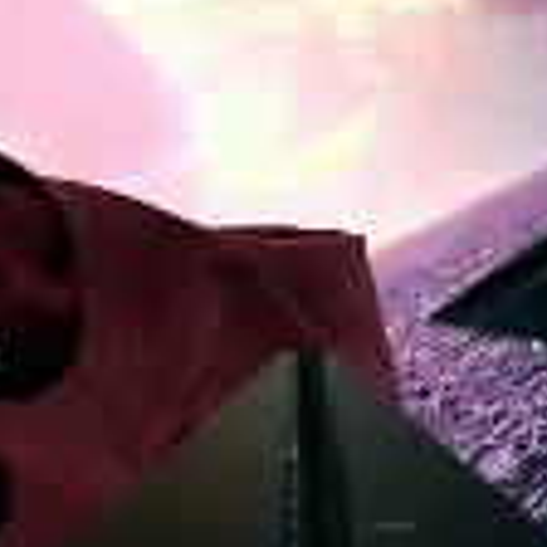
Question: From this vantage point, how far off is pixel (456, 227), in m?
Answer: 0.748 meters.

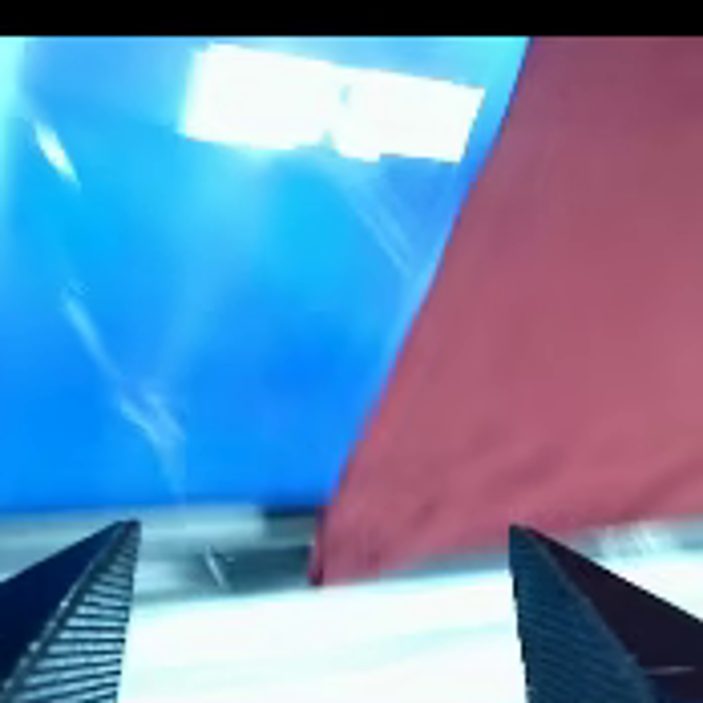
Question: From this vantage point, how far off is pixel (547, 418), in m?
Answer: 0.336 meters.

